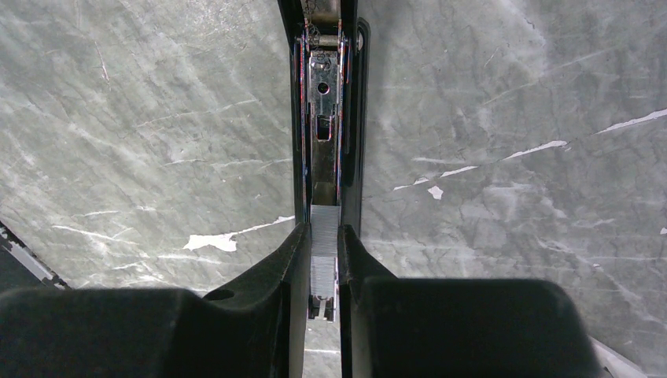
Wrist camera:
For the point at (648, 331) and the point at (316, 276), whose distance to the camera is larger? Answer in a sentence. When the point at (648, 331) and the point at (316, 276) are compared by camera distance, the farther is the point at (648, 331).
From where this photo was taken, how far away is the point at (169, 175)? Answer in a sentence. Along the camera's viewing axis, the point at (169, 175) is 0.183 meters out.
Q: distance between the point at (316, 276) and the point at (390, 247)? Answer in a sentence. Going straight from the point at (316, 276) to the point at (390, 247) covers 0.050 meters.
Which one is more in the foreground, the point at (390, 247) or the point at (265, 87)? Answer in a sentence. Depth-wise, of the point at (390, 247) and the point at (265, 87), the nearer is the point at (265, 87).
